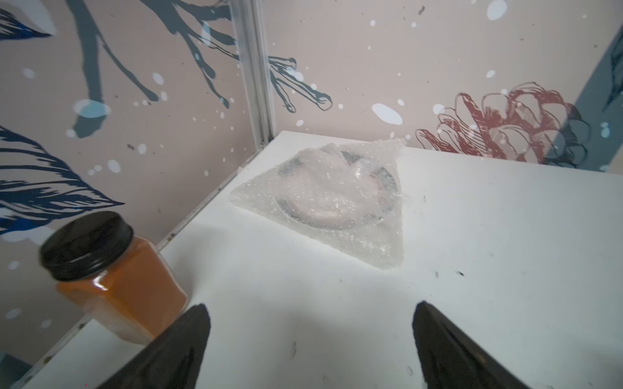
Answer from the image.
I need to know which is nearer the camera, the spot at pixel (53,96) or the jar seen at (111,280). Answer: The jar seen at (111,280).
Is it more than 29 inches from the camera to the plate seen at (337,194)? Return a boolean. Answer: False
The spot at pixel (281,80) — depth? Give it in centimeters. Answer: Approx. 41.7 centimeters.
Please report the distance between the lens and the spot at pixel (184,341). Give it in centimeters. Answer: Approx. 7.7 centimeters.
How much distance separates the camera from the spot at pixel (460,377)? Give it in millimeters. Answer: Approx. 67 millimeters.
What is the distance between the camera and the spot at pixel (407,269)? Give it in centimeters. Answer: Approx. 22.8 centimeters.
